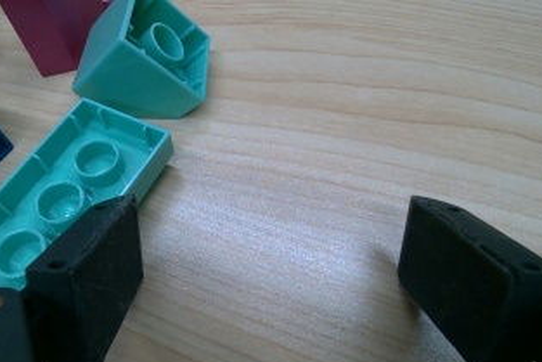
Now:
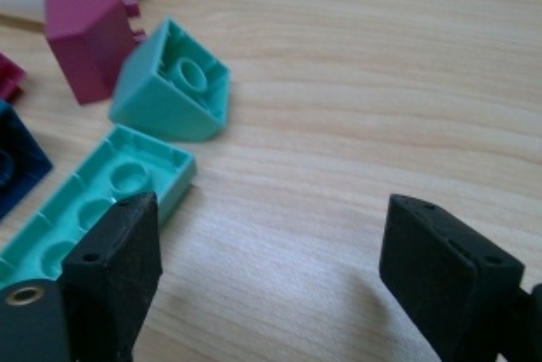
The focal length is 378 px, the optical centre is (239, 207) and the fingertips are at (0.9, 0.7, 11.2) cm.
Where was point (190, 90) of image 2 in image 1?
[165, 59]
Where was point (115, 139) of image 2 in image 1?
[80, 115]
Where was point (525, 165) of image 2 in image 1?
[525, 143]
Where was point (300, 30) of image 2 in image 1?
out of view
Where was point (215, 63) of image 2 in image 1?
[193, 28]
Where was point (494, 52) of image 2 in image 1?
[494, 21]
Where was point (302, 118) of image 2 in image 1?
[289, 92]
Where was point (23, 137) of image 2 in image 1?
out of view
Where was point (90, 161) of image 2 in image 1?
[52, 140]
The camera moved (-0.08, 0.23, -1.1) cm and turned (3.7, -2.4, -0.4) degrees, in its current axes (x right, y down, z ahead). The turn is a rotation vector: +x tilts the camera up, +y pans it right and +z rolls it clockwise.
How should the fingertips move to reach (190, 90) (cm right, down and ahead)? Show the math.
Match in image 1: (165, 59)
Lens distortion: small
With the camera's turn undone = (165, 59) rotated by (-3.7, 2.4, 0.4) degrees = (184, 87)
Shift in x = 184 − 190 = -6 px, too small to triangulate
Depth by eye ≈ 13.2 cm
Right of the camera = (x − centre x) × depth / focal length = (190 − 239) × 13.2 / 378 = -1.7 cm
Down from the camera = (y − centre y) × depth / focal length = (90 − 207) × 13.2 / 378 = -4.1 cm
Offset = (right, down, depth) − fingertips = (-1.7, -4.1, 13.2) − (0.9, 0.7, 11.2) = (-2.6, -4.8, 2.0) cm
Would the fingertips close on that exact spot? no
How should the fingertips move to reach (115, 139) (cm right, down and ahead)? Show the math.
Match in image 1: (80, 115)
Lens distortion: small
With the camera's turn undone = (80, 115) rotated by (-3.7, 2.4, 0.4) degrees = (101, 141)
Shift in x = 101 − 115 = -14 px
Pixels from centre = 101 − 239 = -138 px
Depth = (focal length × move right − pixels from centre × move ahead) / shift = (378 × (-0.08) − (-138) × (-1.1)) / (-14) = (-30.24 − 151.8) / (-14) = -182.04 / (-14) = 13.0 cm
Right of the camera = (x − centre x) × depth / focal length = (115 − 239) × 13.0 / 378 = -4.3 cm
Down from the camera = (y − centre y) × depth / focal length = (139 − 207) × 13.0 / 378 = -2.3 cm
Offset = (right, down, depth) − fingertips = (-4.3, -2.3, 13.0) − (0.9, 0.7, 11.2) = (-5.2, -3.0, 1.8) cm
Would the fingertips close on that exact spot? no
